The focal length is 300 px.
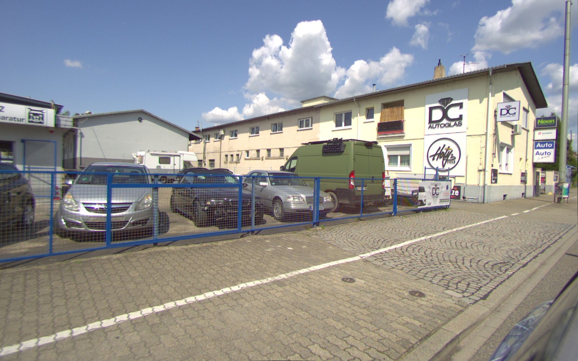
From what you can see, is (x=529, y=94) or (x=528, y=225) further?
(x=529, y=94)

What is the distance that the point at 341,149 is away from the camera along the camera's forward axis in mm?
10428

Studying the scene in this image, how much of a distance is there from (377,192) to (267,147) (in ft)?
78.2

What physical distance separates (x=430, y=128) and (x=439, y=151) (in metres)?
1.53

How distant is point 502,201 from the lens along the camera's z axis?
17.2 metres

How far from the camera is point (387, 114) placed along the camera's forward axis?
2132 centimetres

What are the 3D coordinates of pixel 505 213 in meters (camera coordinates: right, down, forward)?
(8.96, 1.42, 12.18)

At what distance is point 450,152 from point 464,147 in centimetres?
80

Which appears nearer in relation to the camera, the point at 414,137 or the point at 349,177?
the point at 349,177

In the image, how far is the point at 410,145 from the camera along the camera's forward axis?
20.5m

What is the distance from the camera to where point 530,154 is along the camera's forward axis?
22.2 m

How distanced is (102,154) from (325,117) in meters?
22.0

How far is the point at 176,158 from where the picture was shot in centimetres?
2694

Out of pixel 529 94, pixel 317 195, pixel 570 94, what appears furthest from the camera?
pixel 529 94

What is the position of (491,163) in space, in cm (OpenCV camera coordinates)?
(1155, -72, 1670)

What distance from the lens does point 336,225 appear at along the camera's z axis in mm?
8106

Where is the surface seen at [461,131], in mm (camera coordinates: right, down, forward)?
(10530, -2640, 17862)

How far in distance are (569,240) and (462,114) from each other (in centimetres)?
1211

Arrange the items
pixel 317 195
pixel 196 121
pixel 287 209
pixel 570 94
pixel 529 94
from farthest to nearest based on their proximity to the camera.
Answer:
1. pixel 196 121
2. pixel 529 94
3. pixel 570 94
4. pixel 287 209
5. pixel 317 195

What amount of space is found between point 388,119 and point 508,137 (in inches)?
284

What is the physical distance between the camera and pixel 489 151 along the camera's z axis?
16724 mm

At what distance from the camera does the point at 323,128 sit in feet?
86.3
